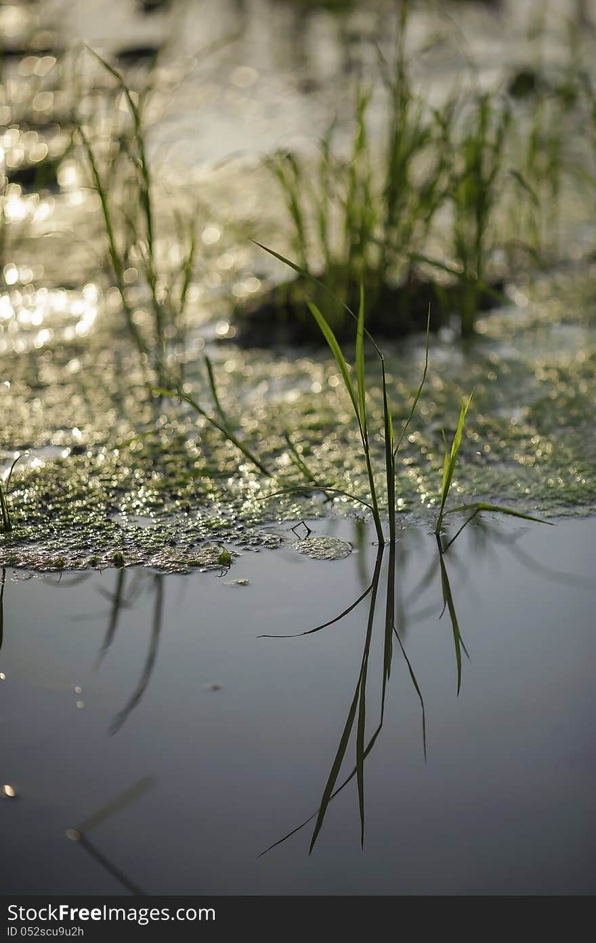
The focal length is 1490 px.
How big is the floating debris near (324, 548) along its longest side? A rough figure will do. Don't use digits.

Five centimetres.

